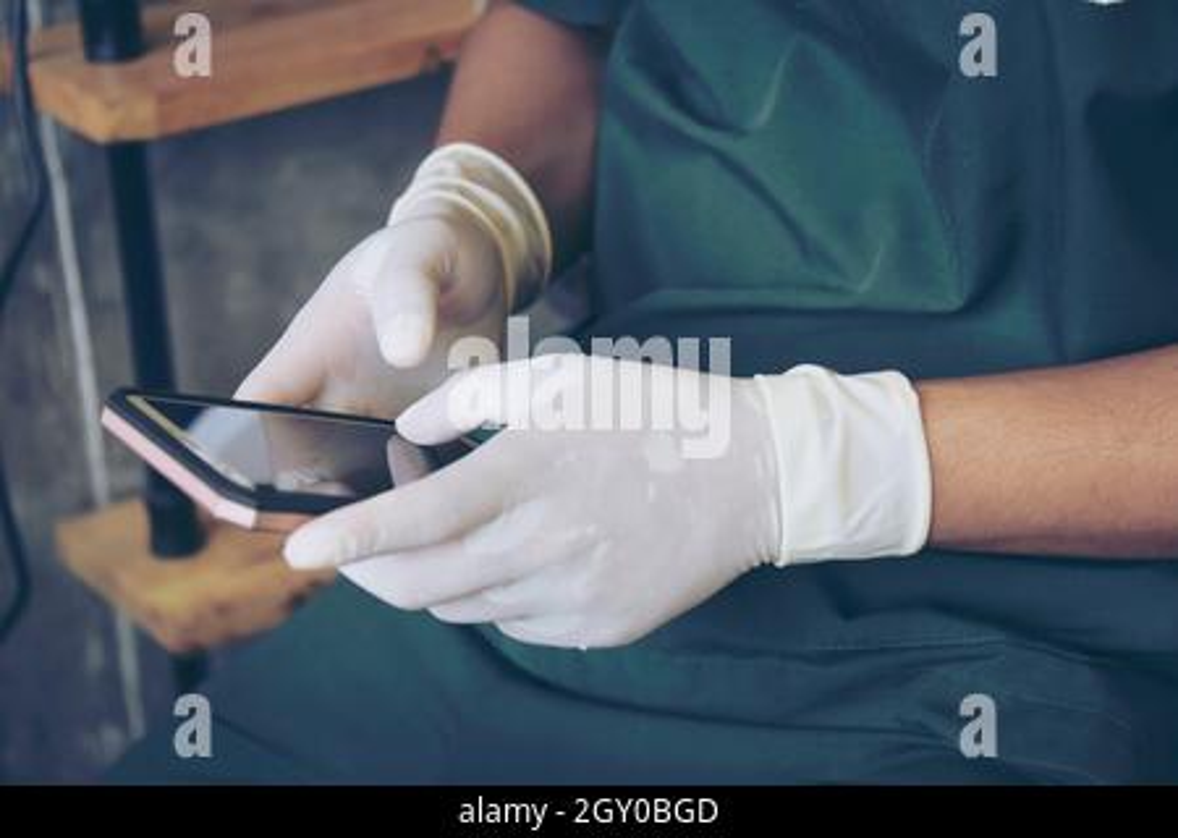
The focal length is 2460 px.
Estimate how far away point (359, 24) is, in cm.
111.9
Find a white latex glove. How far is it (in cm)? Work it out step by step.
Pixel: (632, 498)
Opposite edges: (286, 551), (925, 451)
Size in the image = √((925 - 286)² + (551 - 451)²) = 647 px
True size ≈ 22.1 cm
Depth = focal length × true size / size in the image = 2460 × 22.1 / 647 = 84.0 cm
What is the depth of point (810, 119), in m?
0.923
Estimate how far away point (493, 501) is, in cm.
82.5
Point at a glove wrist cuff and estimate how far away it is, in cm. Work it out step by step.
Pixel: (849, 464)
Opposite edges: (820, 367), (870, 556)
Size in the image = √((870 - 820)² + (556 - 367)²) = 196 px
True size ≈ 6.7 cm
Depth = focal length × true size / size in the image = 2460 × 6.7 / 196 = 84.1 cm
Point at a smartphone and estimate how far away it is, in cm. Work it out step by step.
Pixel: (265, 454)
Opposite edges: (103, 422), (472, 446)
Size in the image = √((472 - 103)² + (446 - 422)²) = 370 px
True size ≈ 12.5 cm
Depth = focal length × true size / size in the image = 2460 × 12.5 / 370 = 83.1 cm
